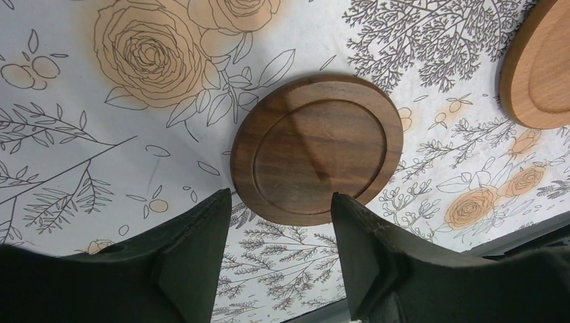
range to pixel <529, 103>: 151 mm.
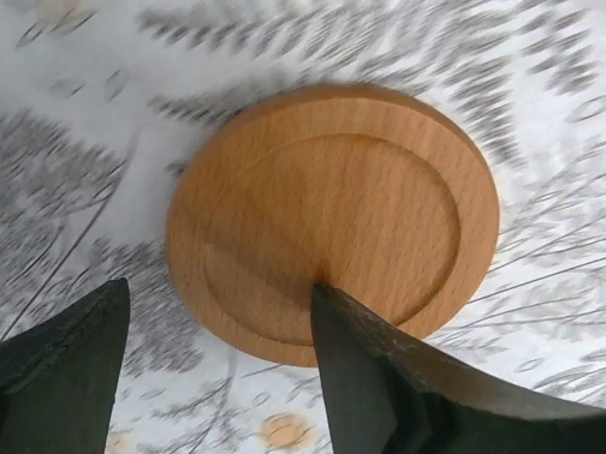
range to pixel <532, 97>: 134 mm.
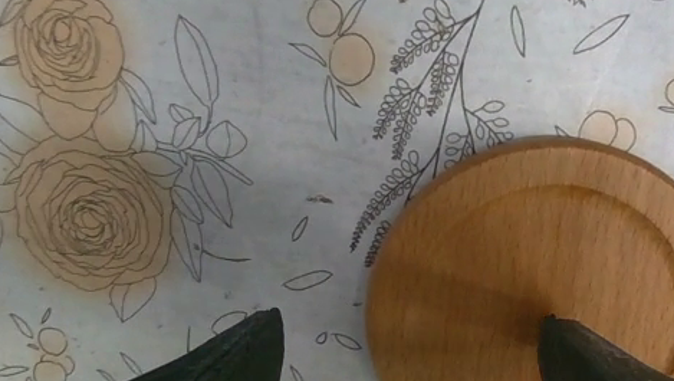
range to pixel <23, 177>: 167 mm.
